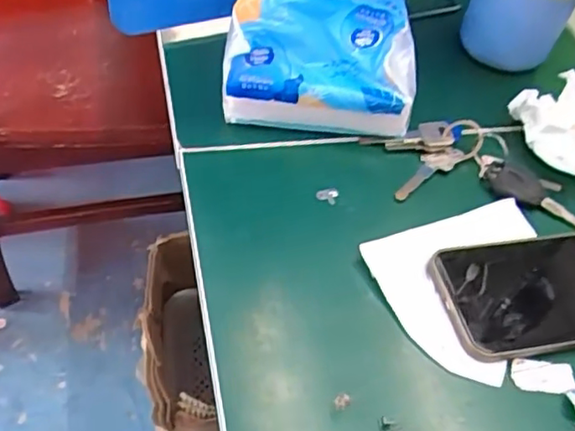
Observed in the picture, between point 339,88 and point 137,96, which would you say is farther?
point 137,96

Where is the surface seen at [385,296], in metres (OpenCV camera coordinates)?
(0.062, 0.051, 0.398)

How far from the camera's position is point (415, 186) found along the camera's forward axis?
0.461 meters

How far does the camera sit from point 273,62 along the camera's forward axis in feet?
1.510

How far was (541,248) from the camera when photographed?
430 mm

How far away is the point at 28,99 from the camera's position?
2.953 feet

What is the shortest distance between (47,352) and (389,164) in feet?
2.784

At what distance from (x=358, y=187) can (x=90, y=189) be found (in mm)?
942

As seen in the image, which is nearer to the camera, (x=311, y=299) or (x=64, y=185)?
(x=311, y=299)

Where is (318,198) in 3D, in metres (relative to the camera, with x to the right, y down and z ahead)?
(0.022, -0.012, 0.446)

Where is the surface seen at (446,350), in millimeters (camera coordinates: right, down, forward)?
(96, 82, 381)

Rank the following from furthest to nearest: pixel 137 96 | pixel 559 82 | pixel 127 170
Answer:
pixel 127 170, pixel 137 96, pixel 559 82

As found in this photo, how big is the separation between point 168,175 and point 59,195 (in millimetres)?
240

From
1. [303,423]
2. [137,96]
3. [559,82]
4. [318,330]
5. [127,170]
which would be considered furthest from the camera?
[127,170]

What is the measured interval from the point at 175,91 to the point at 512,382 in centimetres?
34.6

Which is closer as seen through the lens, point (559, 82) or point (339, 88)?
point (339, 88)

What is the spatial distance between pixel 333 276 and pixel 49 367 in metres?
0.847

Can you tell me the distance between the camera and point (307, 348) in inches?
14.33

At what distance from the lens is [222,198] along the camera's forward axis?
43.7 cm

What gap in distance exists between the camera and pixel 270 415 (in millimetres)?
337

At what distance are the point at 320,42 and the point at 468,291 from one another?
8.16 inches

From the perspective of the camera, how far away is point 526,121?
49.9 cm

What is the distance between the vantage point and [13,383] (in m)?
1.050
